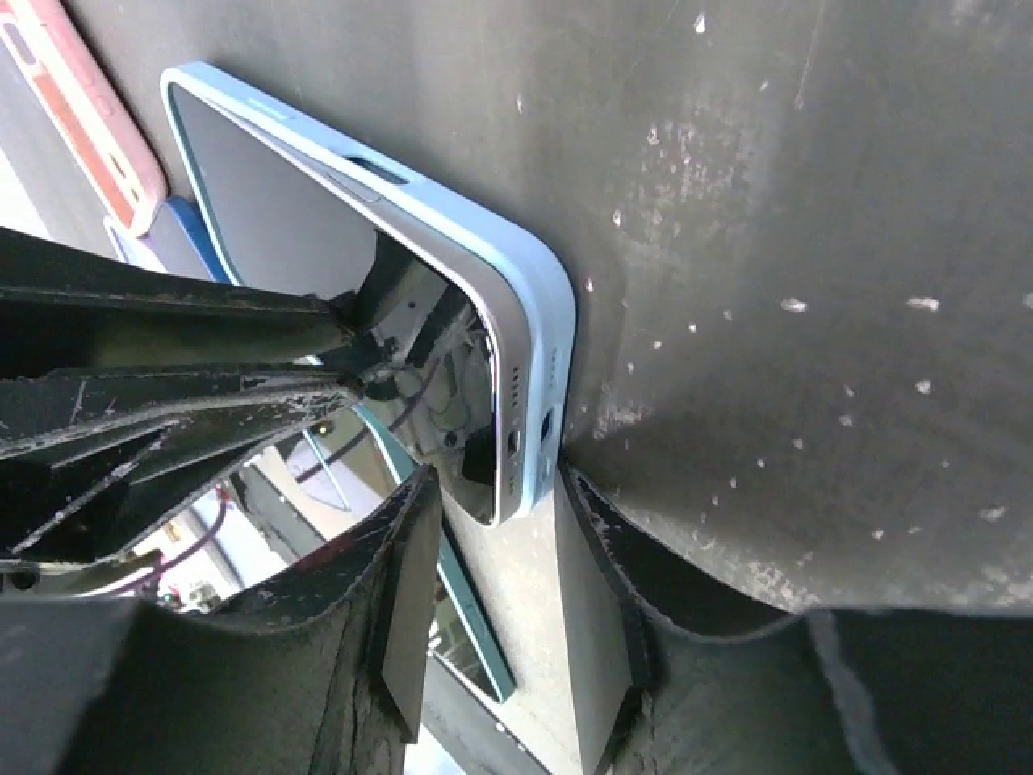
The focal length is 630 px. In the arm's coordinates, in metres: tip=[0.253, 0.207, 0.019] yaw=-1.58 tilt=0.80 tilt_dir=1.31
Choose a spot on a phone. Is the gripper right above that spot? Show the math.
Phone: at (464, 410)
Where the gripper would land: (500, 478)
Error right in the image: about -0.008 m
Error up in the image: about 0.018 m
Image right, in the arm's axes = (cos(yaw), sin(yaw)) = (cos(-1.58), sin(-1.58)) = (-0.009, -1.000)
Image up, in the arm's axes = (-sin(yaw), cos(yaw)) = (1.000, -0.009)
Move = error right * image right + error up * image up = -0.008 * (-0.009, -1.000) + 0.018 * (1.000, -0.009) = (0.018, 0.008) m
Goal = tip + move = (0.253, 0.207) + (0.018, 0.008) = (0.271, 0.215) m
Distance to move = sqrt(0.018^2 + 0.008^2) = 0.01970 m
Lined up (within 0.02 m)? 0.01970 < 0.02, so yes
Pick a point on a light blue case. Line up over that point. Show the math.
Light blue case: at (533, 270)
Where the gripper would land: (500, 478)
Error right in the image: about 0.005 m
Error up in the image: about 0.056 m
Image right, in the arm's axes = (cos(yaw), sin(yaw)) = (cos(-1.58), sin(-1.58)) = (-0.009, -1.000)
Image up, in the arm's axes = (-sin(yaw), cos(yaw)) = (1.000, -0.009)
Move = error right * image right + error up * image up = 0.005 * (-0.009, -1.000) + 0.056 * (1.000, -0.009) = (0.056, -0.006) m
Goal = tip + move = (0.253, 0.207) + (0.056, -0.006) = (0.309, 0.201) m
Distance to move = sqrt(0.056^2 + (-0.006)^2) = 0.056 m
Already lined up (within 0.02 m)? 0.056 >= 0.02, so no
